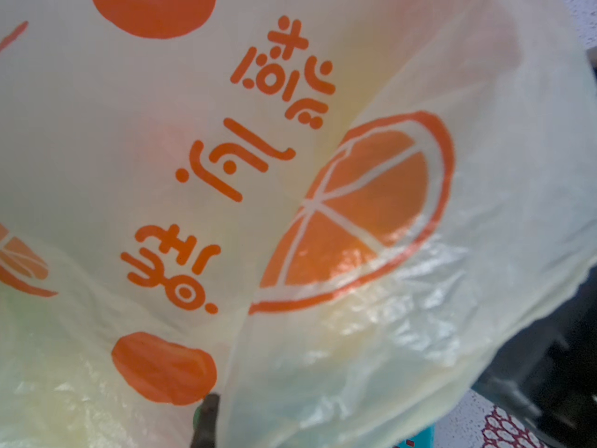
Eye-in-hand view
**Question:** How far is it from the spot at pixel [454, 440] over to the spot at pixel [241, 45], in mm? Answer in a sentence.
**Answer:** Measured point to point, the spot at pixel [454, 440] and the spot at pixel [241, 45] are 840 mm apart.

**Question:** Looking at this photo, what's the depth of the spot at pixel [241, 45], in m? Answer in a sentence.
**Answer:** Seen from the camera, the spot at pixel [241, 45] lies at a depth of 0.144 m.

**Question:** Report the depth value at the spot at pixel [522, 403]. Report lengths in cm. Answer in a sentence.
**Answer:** In this image, the depth of the spot at pixel [522, 403] is roughly 8.4 cm.

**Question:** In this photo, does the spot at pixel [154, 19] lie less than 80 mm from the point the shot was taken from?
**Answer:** no

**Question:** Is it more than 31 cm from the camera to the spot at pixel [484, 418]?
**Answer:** yes

